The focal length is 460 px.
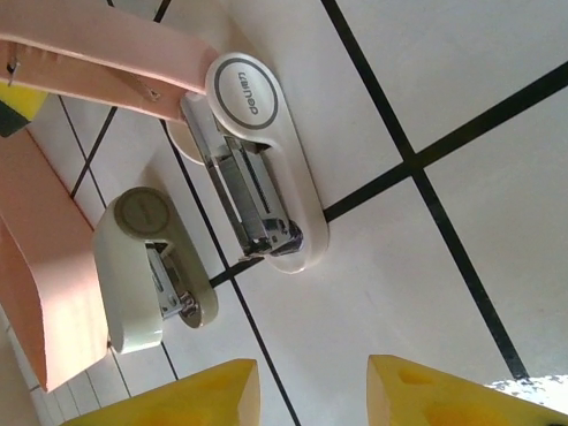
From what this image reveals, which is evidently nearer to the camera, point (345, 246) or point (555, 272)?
point (555, 272)

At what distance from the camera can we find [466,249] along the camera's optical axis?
0.344ft

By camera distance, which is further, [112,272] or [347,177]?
[112,272]

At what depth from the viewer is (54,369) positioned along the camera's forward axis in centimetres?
30.3

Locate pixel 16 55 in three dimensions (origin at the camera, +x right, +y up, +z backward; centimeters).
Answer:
(-6.7, 3.9, -11.5)

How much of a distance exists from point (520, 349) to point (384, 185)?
0.05m

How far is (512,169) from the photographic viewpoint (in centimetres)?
9.2

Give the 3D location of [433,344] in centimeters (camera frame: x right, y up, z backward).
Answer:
(4.0, -3.5, -11.9)

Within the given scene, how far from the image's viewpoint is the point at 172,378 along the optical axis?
0.863 feet

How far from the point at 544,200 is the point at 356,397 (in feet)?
0.30

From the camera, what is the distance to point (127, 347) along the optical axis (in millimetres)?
179

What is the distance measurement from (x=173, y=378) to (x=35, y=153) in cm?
19.4

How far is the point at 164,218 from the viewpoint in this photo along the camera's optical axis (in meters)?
0.20

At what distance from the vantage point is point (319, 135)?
0.427ft

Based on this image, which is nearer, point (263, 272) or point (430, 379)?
point (430, 379)

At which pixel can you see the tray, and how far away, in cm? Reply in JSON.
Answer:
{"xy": [25, 236], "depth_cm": 27.0}

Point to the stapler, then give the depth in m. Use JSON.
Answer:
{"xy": [258, 179], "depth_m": 0.132}

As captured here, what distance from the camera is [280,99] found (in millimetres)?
135

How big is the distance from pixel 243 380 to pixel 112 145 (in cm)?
19.3
